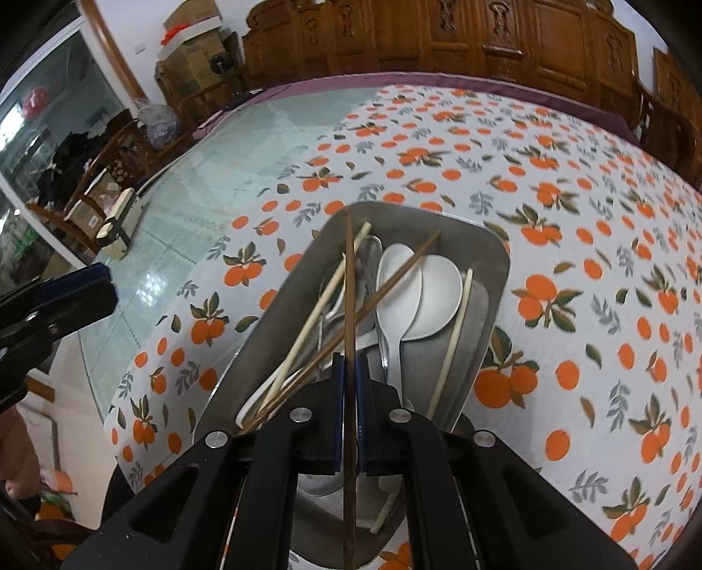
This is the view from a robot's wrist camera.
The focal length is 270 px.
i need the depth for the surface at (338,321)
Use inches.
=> It's about 7.3 inches away.
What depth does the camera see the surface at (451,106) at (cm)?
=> 35.3 centimetres from the camera.
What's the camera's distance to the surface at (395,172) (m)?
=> Approximately 0.279 metres.
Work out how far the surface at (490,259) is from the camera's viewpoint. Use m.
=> Roughly 0.150 metres.
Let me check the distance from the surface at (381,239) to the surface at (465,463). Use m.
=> Just about 0.170 metres.
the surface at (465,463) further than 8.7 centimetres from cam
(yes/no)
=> No
